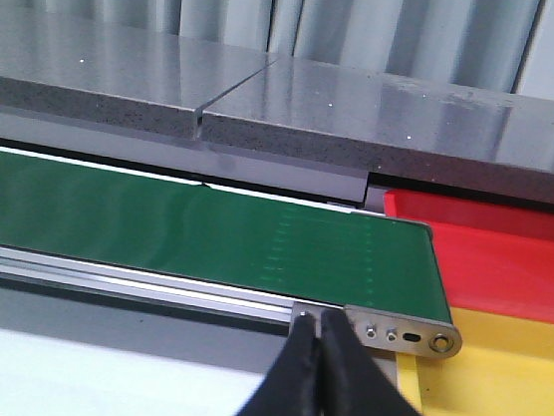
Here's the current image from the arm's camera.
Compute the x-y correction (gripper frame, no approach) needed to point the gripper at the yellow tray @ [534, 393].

16.3 centimetres to the right, then 18.4 centimetres down.

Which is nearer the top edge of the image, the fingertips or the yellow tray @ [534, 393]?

The fingertips.

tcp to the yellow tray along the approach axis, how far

20.1 centimetres.

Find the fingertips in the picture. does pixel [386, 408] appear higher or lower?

Lower.

